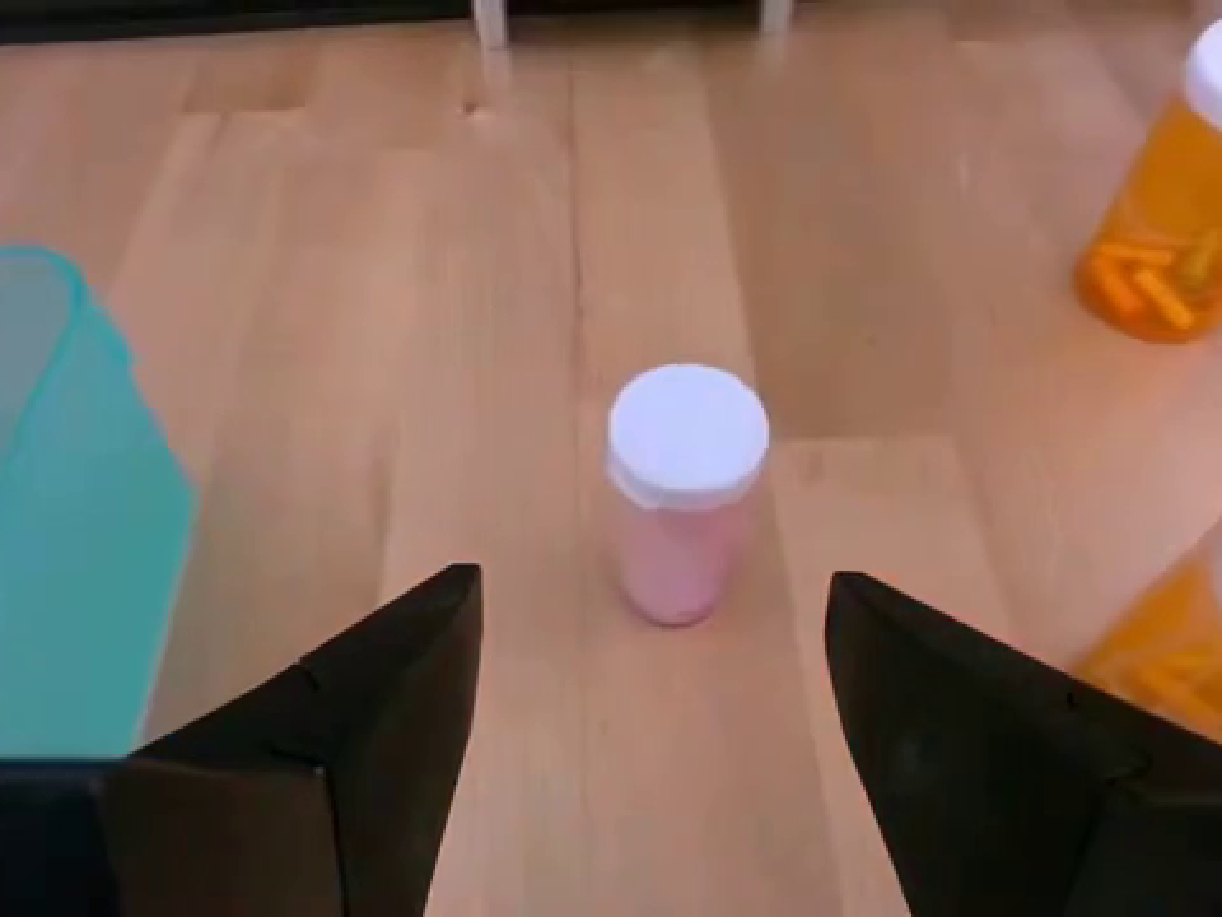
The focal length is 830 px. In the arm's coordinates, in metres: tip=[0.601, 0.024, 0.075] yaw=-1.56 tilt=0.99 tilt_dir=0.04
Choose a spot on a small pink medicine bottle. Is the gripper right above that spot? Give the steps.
Small pink medicine bottle: pixel (688, 492)
Going straight down, the gripper lands at: (651, 770)
Offset right in the image ≈ 0.006 m
Offset up in the image ≈ 0.028 m
Image right, in the arm's axes = (cos(yaw), sin(yaw)) = (cos(-1.56), sin(-1.56)) = (0.011, -1.000)
Image up, in the arm's axes = (-sin(yaw), cos(yaw)) = (1.000, 0.011)
Move = offset right × image right + offset up × image up = 0.006 × (0.011, -1.000) + 0.028 × (1.000, 0.011) = (0.028, -0.006) m
New position = tip + move = (0.601, 0.024) + (0.028, -0.006) = (0.629, 0.018) m
Distance to move = √(0.028² + (-0.006)²) = 0.029 m
Lined up (within 0.02 m)? 0.029 ≥ 0.02, so no
